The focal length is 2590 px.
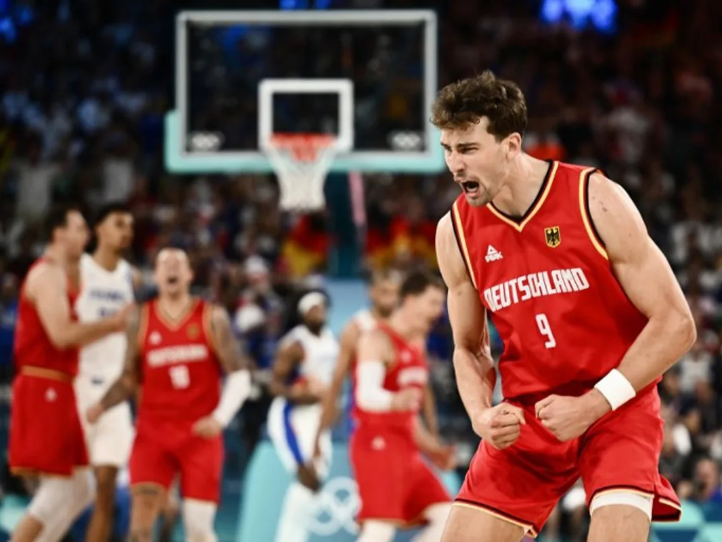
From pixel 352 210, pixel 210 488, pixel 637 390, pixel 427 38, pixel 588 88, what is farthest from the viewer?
pixel 588 88

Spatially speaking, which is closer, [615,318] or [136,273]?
[615,318]

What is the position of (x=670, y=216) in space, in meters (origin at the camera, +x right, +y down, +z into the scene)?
(4.00, -0.70, 33.41)

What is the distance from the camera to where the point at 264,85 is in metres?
24.7

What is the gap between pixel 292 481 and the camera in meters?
21.4

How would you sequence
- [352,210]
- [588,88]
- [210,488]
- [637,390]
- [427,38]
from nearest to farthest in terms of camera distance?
1. [637,390]
2. [210,488]
3. [427,38]
4. [352,210]
5. [588,88]

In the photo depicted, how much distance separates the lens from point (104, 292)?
55.6 ft

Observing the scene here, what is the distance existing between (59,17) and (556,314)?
29964 millimetres

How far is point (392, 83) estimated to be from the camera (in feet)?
80.6

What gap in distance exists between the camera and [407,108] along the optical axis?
80.1 feet

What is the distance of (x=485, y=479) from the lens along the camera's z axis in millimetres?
9367

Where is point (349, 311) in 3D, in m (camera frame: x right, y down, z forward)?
(-0.12, 0.44, 27.77)

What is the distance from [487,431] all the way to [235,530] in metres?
14.3

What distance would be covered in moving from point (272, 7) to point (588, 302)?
55.5ft

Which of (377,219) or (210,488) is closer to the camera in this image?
(210,488)

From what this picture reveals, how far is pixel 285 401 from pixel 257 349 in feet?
17.3

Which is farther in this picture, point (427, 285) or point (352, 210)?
point (352, 210)

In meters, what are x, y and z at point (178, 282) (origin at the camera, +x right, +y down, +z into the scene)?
(-1.15, 0.07, 16.36)

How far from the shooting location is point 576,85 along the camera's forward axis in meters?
38.6

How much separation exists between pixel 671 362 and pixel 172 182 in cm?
2434

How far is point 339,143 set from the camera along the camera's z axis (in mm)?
24359

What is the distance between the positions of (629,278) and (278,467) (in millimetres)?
13002

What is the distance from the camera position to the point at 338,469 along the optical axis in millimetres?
21672
